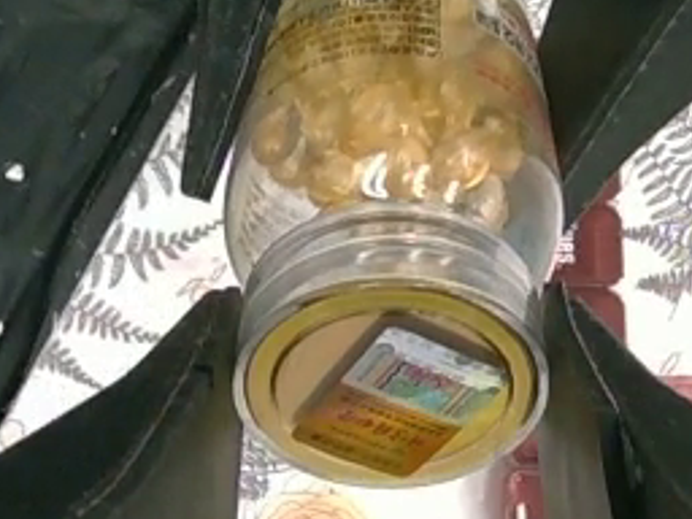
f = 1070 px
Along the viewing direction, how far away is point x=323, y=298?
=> 12.5 cm.
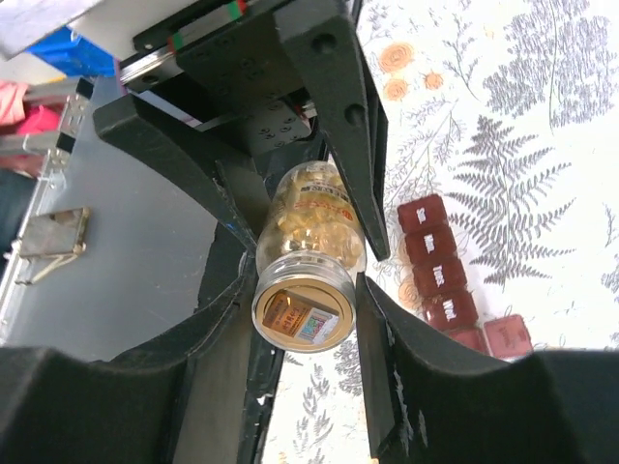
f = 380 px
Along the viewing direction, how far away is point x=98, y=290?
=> 53.8 cm.
